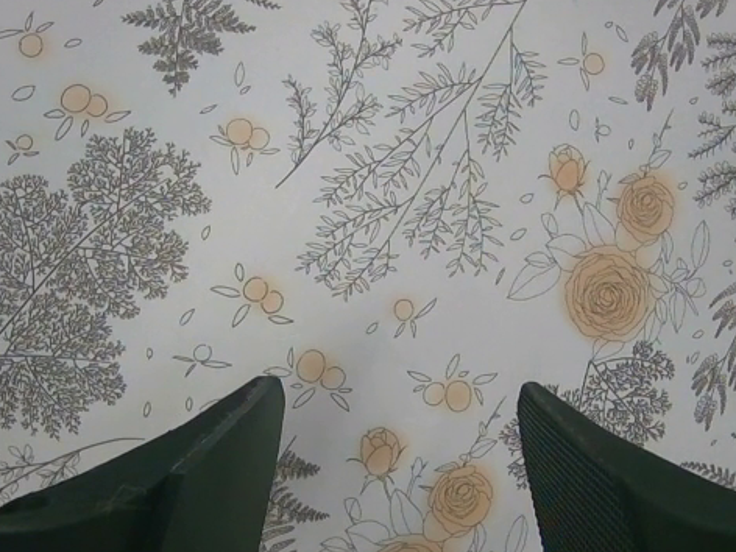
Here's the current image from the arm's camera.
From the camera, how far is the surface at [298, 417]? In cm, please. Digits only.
23.9
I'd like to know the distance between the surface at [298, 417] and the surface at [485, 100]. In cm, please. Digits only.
14.8
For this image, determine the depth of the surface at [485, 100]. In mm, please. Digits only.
253
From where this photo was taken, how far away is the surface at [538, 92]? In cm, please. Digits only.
25.6
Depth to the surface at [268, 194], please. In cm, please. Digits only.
24.2
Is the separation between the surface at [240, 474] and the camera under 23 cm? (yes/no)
Yes
